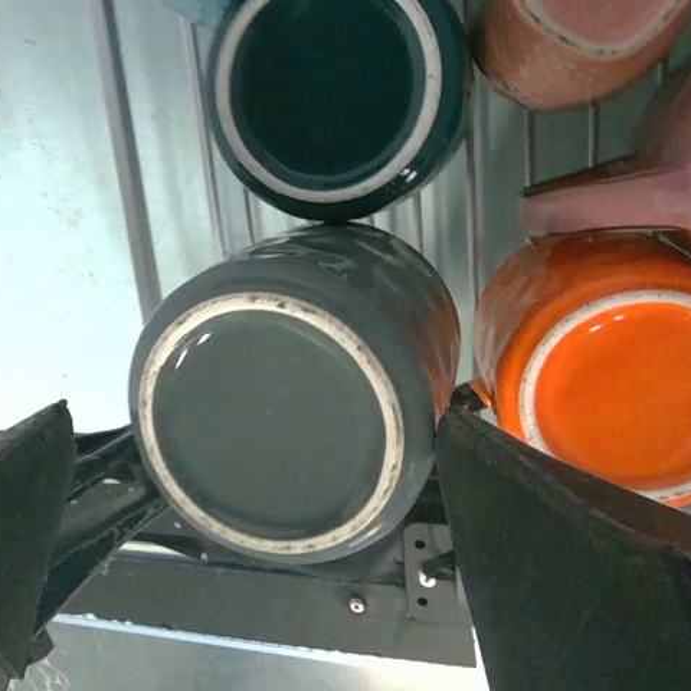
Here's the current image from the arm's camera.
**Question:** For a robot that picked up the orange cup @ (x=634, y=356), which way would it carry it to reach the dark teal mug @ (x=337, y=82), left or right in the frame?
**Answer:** Left.

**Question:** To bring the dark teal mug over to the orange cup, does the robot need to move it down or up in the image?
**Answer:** Down.

